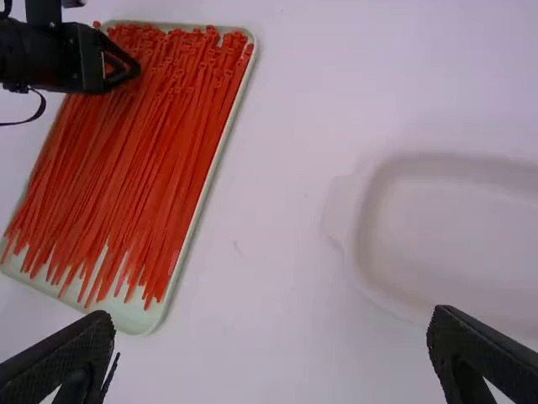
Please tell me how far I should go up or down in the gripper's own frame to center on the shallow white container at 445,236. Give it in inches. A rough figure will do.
Shift 3 inches down.
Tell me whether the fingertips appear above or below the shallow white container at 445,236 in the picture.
In the picture, the fingertips are below the shallow white container at 445,236.
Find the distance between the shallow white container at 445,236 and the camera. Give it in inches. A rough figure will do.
Close to 11 inches.
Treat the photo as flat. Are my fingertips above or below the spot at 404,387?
The fingertips appear above the spot at 404,387 in the photo.
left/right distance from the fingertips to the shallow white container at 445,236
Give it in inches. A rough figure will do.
It comes to 6 inches to the right.
